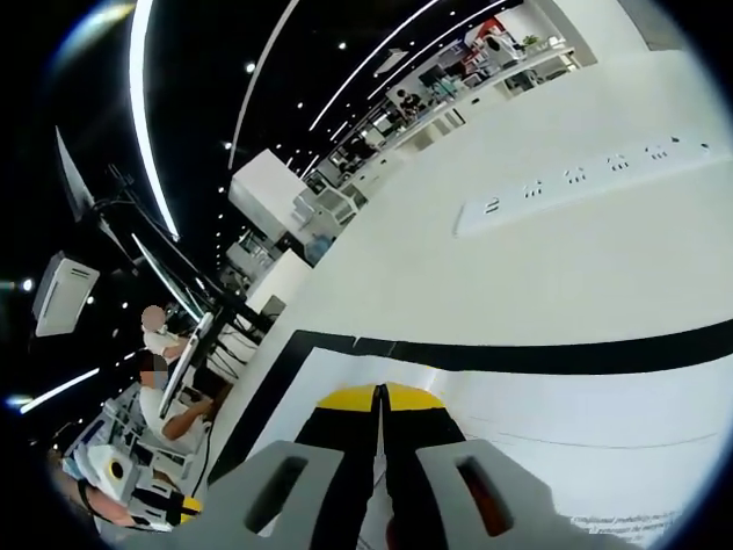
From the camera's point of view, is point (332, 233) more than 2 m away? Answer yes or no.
yes

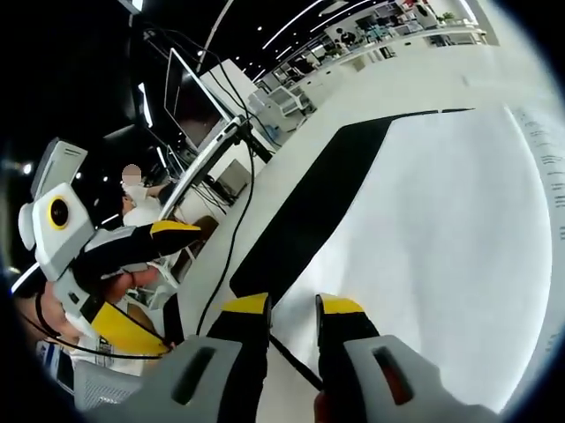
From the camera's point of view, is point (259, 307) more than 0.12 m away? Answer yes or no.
no

